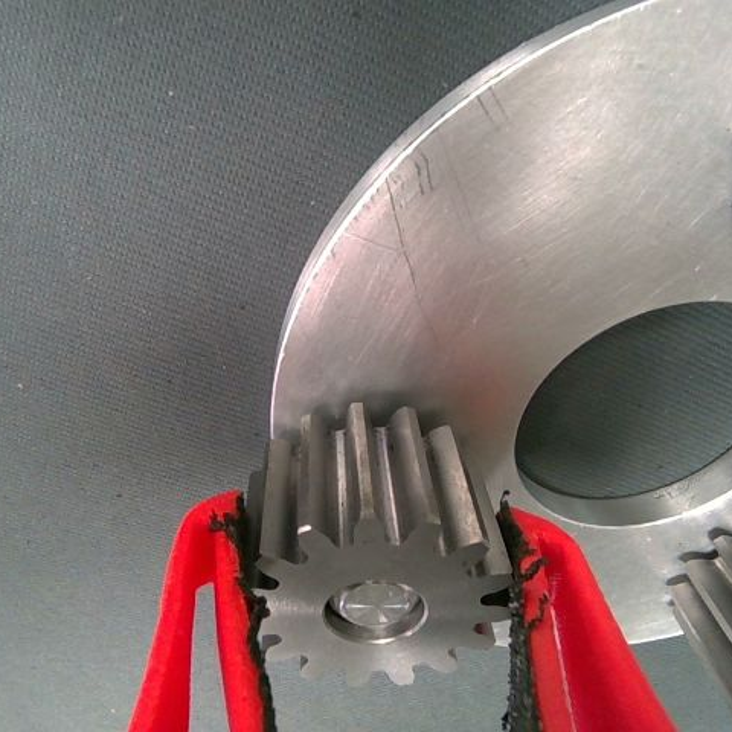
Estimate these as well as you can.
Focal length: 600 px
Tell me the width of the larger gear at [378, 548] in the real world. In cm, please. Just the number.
3.6

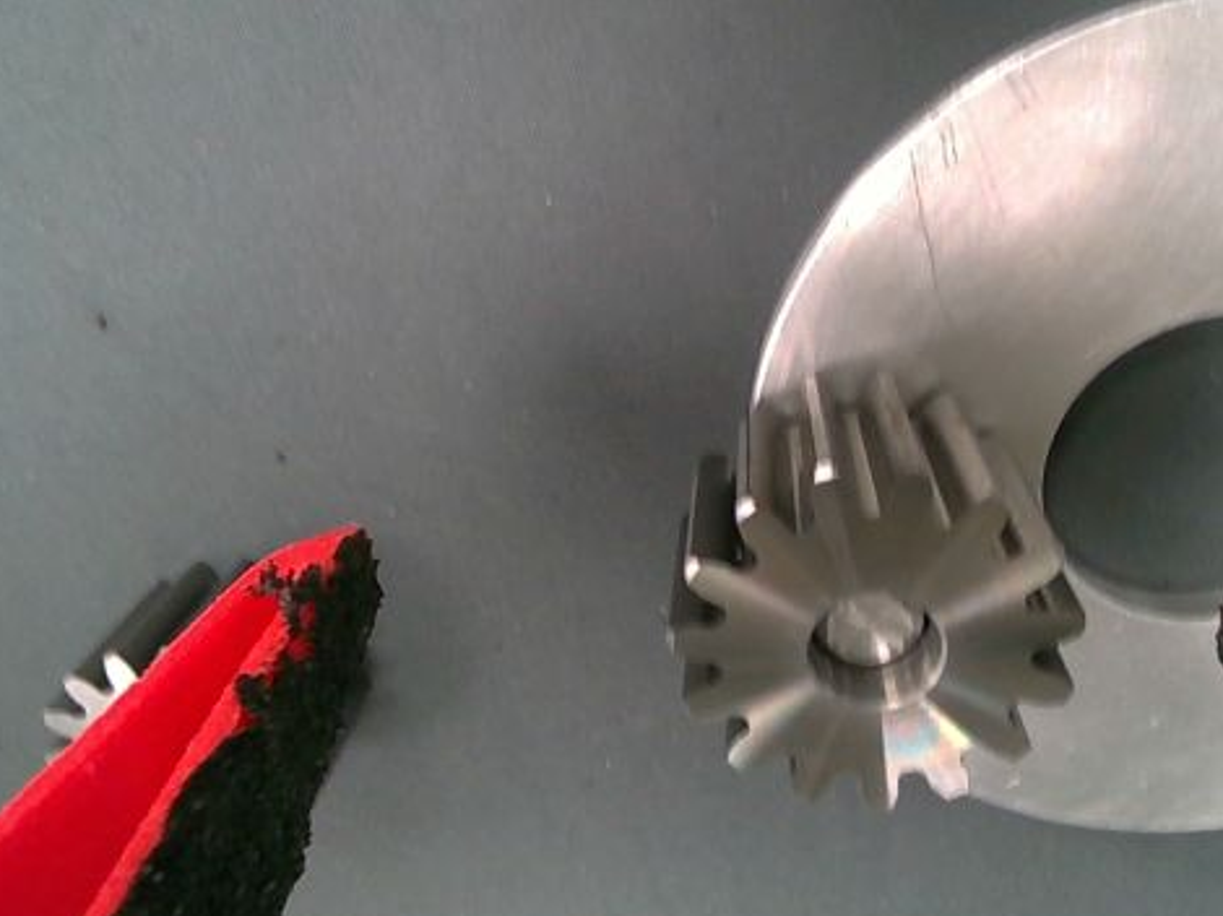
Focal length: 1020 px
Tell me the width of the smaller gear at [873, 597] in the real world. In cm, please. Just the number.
4.9

